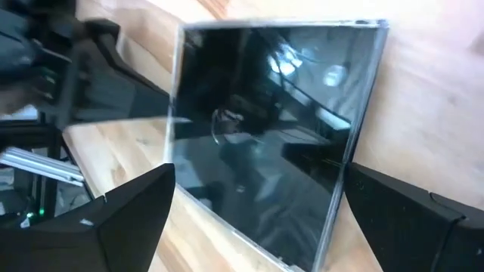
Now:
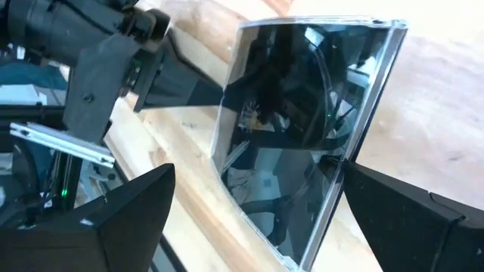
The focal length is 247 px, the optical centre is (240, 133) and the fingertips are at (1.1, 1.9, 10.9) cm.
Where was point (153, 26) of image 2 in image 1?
[78, 33]
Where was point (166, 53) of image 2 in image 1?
[88, 60]
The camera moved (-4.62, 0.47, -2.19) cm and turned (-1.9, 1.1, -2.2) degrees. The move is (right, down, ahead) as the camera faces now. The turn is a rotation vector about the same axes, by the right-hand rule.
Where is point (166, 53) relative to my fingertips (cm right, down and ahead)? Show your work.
Match in image 1: (88, 60)
Lens distortion: small
Without the rotation = (88, 60) rotated by (1.9, -1.1, 2.2) degrees = (83, 44)
Disparity in x = 83 - 166 = -83 px
Pixels from centre = 83 - 240 = -157 px
Depth = (focal length * move right - pixels from centre * move ahead) / disparity = (247 * (-4.62) - (-157) * (-2.19)) / (-83) = (-1141.14 - 343.83) / (-83) = -1484.97 / (-83) = 17.9 cm
Right of the camera = (x - centre x) * depth / focal length = (166 - 240) * 17.9 / 247 = -5.4 cm
Down from the camera = (y - centre y) * depth / focal length = (53 - 133) * 17.9 / 247 = -5.8 cm
Offset = (right, down, depth) - fingertips = (-5.4, -5.8, 17.9) - (1.1, 1.9, 10.9) = (-6.5, -7.7, 7.0) cm
Between the fingers? no
